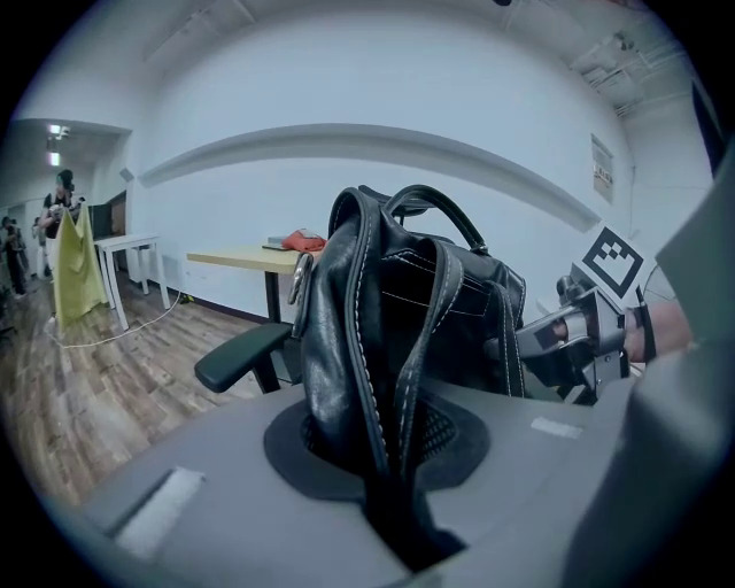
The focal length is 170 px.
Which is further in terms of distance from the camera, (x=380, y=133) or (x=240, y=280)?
(x=240, y=280)

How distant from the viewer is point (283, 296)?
4.064 feet

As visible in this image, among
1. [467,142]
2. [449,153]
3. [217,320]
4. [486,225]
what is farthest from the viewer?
[217,320]

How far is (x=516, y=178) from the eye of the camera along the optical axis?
2.740ft

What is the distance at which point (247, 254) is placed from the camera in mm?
624

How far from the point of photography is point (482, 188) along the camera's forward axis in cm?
89.4

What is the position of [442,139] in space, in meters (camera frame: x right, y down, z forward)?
(0.399, -0.840, 0.727)

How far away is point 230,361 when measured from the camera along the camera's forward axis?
220mm

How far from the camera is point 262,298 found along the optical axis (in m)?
1.262

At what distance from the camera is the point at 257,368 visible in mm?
311

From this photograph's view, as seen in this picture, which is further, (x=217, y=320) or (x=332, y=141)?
(x=217, y=320)

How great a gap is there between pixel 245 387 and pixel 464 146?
1.808 m

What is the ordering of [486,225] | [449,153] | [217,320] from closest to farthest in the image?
[449,153], [486,225], [217,320]

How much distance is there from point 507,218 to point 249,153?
1.873m

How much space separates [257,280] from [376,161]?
1.192m

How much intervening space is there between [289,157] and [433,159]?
0.922m

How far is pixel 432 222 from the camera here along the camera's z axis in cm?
99.7

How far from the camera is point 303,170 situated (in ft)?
3.098

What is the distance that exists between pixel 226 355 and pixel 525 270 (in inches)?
63.99

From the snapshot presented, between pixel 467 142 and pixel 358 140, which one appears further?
pixel 358 140

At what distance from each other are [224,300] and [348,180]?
57.42 inches

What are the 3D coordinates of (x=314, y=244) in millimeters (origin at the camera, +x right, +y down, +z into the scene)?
(-279, -241, 827)

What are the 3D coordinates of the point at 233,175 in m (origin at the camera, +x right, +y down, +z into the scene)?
(-1.029, -0.886, 0.959)
